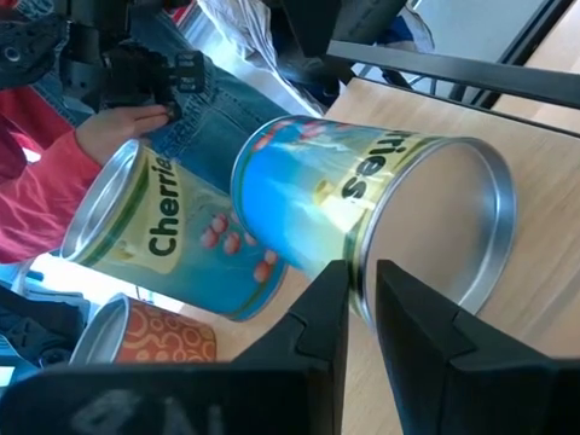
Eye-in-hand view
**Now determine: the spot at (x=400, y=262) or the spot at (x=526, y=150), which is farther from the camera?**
spot at (x=526, y=150)

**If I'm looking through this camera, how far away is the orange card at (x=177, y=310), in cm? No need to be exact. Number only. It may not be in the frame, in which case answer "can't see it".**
can't see it

